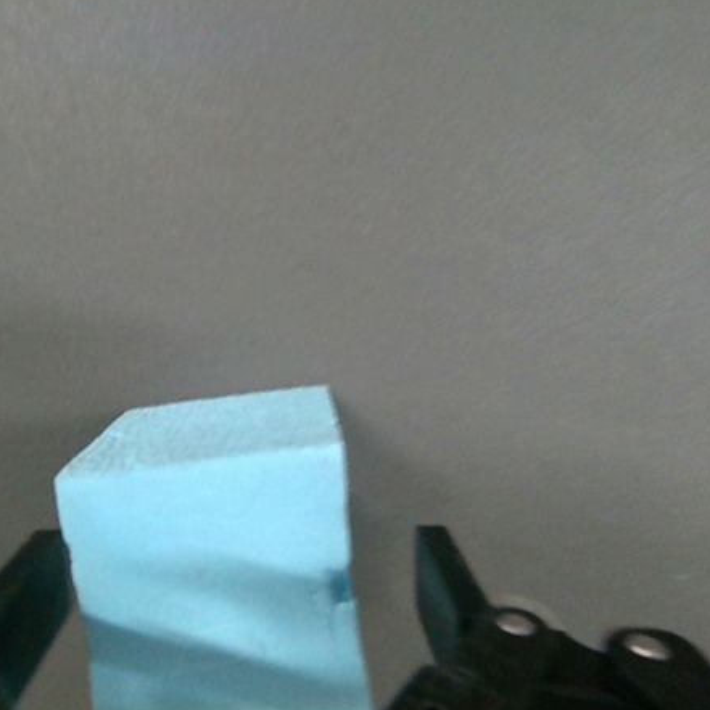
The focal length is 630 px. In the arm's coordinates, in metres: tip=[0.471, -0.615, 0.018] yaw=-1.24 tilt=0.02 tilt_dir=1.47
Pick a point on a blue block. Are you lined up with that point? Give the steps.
Blue block: at (214, 554)
Going straight down, the gripper lands at: (244, 571)
Offset right in the image ~ -0.003 m
Offset up in the image ~ 0.020 m
Image right, in the arm's axes = (cos(yaw), sin(yaw)) = (cos(-1.24), sin(-1.24)) = (0.325, -0.946)
Image up, in the arm's axes = (-sin(yaw), cos(yaw)) = (0.946, 0.325)
Move = offset right * image right + offset up * image up = -0.003 * (0.325, -0.946) + 0.020 * (0.946, 0.325) = (0.018, 0.009) m
New position = tip + move = (0.471, -0.615) + (0.018, 0.009) = (0.489, -0.606) m
Distance to move = sqrt(0.018**2 + 0.009**2) = 0.02012 m
Lined up (within 0.02 m)? 0.02012 >= 0.02, so no
